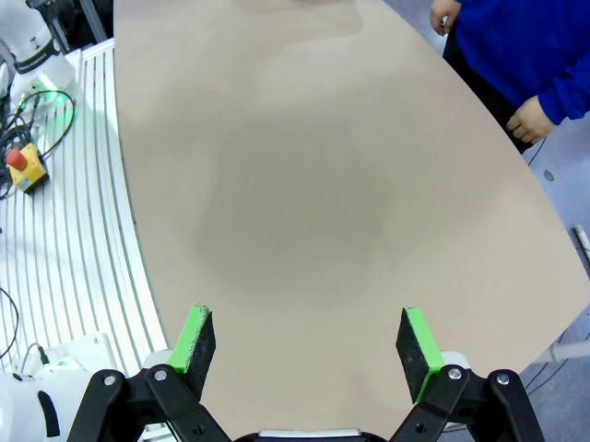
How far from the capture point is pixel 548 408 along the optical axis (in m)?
1.05

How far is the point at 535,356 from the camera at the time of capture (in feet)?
1.15

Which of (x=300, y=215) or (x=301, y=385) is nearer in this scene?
(x=301, y=385)

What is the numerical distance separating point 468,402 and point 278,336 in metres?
0.29

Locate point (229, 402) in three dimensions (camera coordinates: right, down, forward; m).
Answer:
(-0.074, 0.192, 0.326)

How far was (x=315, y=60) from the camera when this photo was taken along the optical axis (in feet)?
1.72

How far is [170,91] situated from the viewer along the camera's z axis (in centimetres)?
48.8

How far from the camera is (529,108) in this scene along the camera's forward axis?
57.9cm

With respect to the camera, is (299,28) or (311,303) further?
(299,28)

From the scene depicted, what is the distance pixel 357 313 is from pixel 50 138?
0.78 metres

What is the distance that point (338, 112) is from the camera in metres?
0.48

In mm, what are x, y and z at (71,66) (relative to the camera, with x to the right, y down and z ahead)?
(-613, -439, 682)

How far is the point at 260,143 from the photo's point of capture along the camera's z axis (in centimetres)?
45.2

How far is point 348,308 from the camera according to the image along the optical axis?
37.2 centimetres

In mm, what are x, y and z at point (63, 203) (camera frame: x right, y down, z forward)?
(-480, -50, 567)

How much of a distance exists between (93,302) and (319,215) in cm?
41.8

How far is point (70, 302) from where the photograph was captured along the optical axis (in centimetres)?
49.4

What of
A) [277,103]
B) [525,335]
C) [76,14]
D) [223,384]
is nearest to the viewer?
[223,384]

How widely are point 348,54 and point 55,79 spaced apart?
2.381ft

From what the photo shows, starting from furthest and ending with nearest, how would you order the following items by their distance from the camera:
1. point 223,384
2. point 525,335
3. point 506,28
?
1. point 506,28
2. point 525,335
3. point 223,384

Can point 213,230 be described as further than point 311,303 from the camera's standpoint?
Yes

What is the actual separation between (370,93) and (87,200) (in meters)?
0.56

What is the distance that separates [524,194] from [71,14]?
3.04m
